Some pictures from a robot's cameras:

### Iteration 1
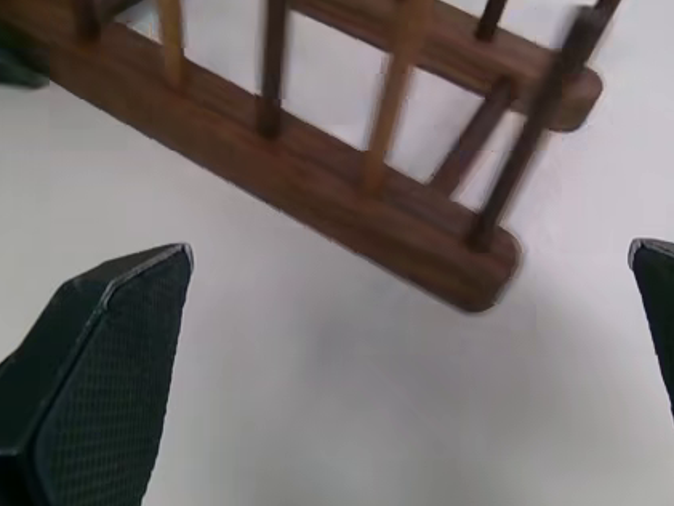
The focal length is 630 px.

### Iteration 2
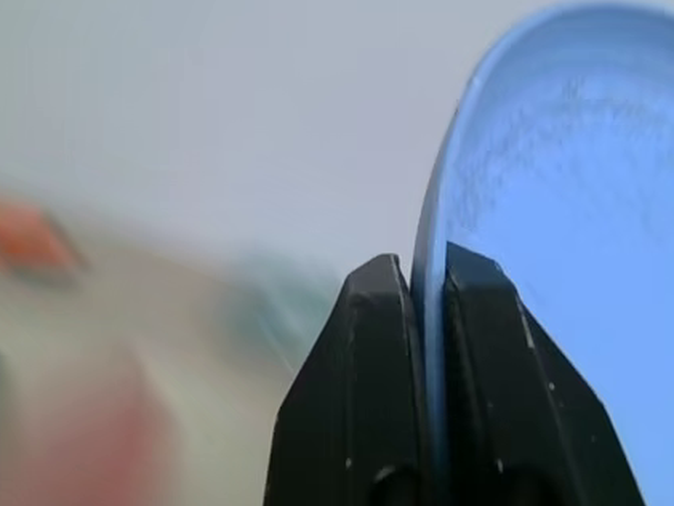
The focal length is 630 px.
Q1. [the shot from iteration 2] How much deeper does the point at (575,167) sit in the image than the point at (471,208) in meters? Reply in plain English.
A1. Around 0.024 metres, I think.

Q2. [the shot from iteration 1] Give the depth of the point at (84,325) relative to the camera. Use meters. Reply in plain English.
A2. That's 0.070 metres.

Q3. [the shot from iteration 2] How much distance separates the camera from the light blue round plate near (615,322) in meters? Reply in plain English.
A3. Looks like 0.139 metres.

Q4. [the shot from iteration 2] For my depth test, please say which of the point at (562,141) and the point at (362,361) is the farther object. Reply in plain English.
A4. The point at (562,141), by depth.

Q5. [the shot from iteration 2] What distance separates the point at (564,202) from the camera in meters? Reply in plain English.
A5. The depth is 0.143 metres.

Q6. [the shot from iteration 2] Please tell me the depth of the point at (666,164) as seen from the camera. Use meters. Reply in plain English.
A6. About 0.166 metres from the camera.

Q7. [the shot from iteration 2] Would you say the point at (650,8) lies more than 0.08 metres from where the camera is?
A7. yes

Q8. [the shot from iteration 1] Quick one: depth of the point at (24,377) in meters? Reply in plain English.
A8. 0.064 metres, roughly.

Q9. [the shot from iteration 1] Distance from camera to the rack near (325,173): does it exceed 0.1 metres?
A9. yes

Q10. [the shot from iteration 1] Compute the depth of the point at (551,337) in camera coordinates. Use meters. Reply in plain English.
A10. Around 0.187 metres.

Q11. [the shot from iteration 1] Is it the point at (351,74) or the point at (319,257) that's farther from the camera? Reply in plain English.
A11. The point at (351,74) is further.

